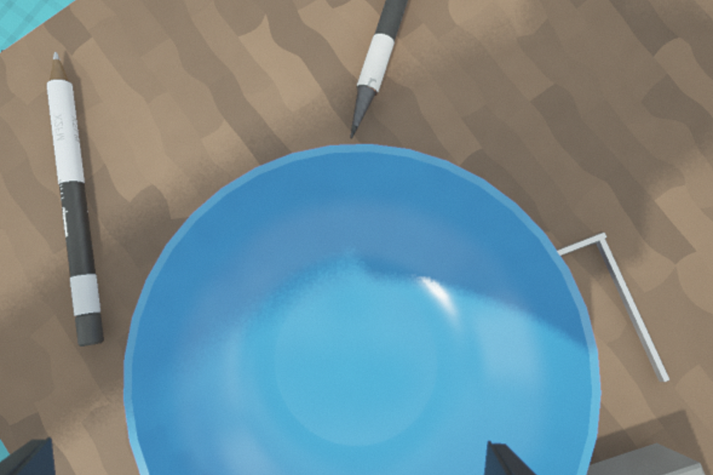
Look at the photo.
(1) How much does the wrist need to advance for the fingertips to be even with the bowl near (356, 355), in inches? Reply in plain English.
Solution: Looking down the gripper's axis, the fingertips are behind the bowl near (356, 355) by 3.9 inches.
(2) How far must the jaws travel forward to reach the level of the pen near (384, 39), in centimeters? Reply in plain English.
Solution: The axial distance from the jaws to the pen near (384, 39) is 13.8 centimeters.
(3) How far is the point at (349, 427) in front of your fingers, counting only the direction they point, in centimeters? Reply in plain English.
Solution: Along the gripper's pointing direction, the point at (349, 427) lies ahead of the fingertips by 9.0 centimeters.
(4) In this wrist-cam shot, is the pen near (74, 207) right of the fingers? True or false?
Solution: False.
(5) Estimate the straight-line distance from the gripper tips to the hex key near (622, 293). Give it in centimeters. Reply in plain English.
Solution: The gap from the gripper tips to the hex key near (622, 293) is around 17.7 centimeters.
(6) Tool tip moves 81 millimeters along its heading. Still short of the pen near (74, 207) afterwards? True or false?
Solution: True.
